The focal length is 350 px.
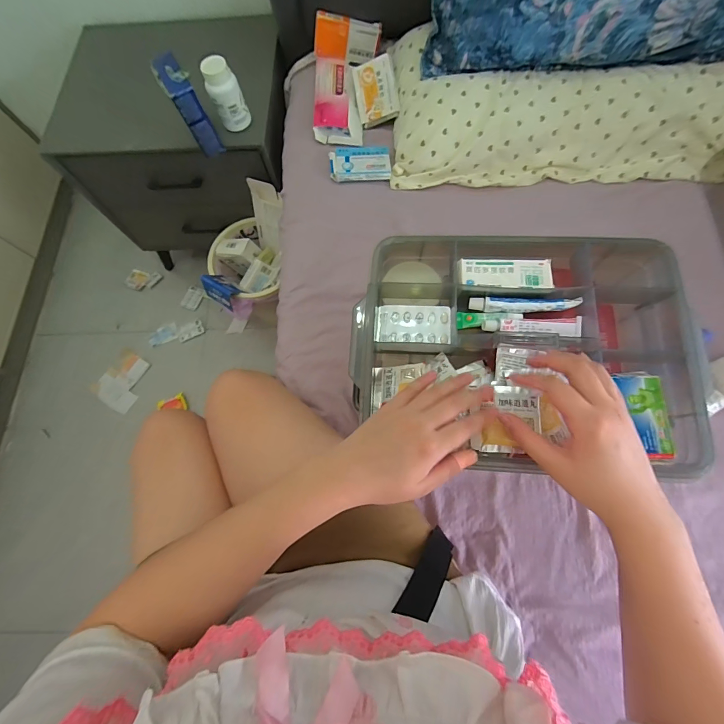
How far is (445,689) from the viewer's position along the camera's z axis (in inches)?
8.15

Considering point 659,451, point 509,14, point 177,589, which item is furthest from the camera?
point 509,14

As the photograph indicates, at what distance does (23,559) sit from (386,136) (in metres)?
1.331

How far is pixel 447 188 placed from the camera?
65.4 centimetres

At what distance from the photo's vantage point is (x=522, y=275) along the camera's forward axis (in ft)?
1.318

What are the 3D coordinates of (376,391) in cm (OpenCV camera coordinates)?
(1.7, 3.3, 39.4)

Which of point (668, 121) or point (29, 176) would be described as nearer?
point (668, 121)

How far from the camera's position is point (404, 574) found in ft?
1.183

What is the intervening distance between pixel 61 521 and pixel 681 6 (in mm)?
1635

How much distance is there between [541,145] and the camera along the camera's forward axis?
634mm

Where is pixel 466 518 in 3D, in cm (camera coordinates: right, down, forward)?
(15.6, 23.3, 51.8)

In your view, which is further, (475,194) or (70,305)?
(70,305)

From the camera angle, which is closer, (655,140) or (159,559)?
(159,559)

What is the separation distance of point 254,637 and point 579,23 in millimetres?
873

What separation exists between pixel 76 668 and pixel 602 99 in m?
0.977

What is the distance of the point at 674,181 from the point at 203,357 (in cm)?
115.7

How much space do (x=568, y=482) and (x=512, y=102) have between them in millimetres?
639

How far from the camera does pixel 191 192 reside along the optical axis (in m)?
0.853

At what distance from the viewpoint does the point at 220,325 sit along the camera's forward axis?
1053 millimetres

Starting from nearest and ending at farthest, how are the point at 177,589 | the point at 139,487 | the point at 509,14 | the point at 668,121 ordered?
the point at 177,589 < the point at 139,487 < the point at 509,14 < the point at 668,121

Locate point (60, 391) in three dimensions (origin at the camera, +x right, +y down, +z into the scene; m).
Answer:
(-0.844, 0.084, 0.979)

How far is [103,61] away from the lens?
0.706m

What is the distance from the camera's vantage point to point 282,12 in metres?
0.675
